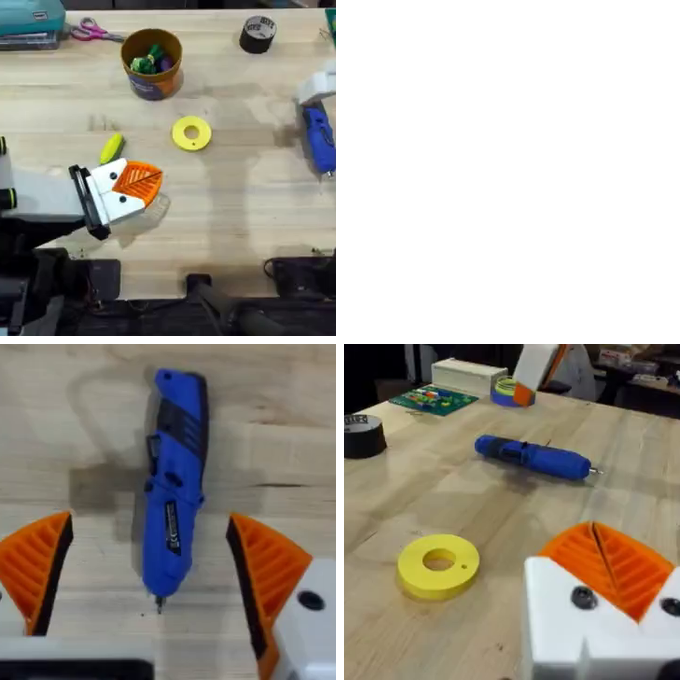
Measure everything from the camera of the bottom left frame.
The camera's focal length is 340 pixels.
The blue screwdriver seen at 171,497 is approximately 5cm in width.
The physical length of the blue screwdriver seen at 171,497 comes to roughly 20cm.
